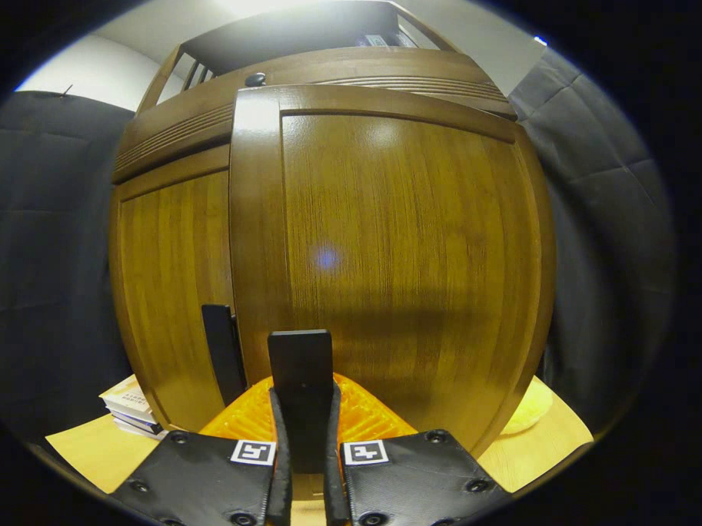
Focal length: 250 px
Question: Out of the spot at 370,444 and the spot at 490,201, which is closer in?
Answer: The spot at 370,444

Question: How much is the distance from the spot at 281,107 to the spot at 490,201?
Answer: 7.3 inches

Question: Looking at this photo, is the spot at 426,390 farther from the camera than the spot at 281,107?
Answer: Yes

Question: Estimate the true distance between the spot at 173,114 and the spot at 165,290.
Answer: 10.2 inches

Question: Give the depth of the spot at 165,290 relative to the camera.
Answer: 8.5 inches

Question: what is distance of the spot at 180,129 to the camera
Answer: 7.7 inches

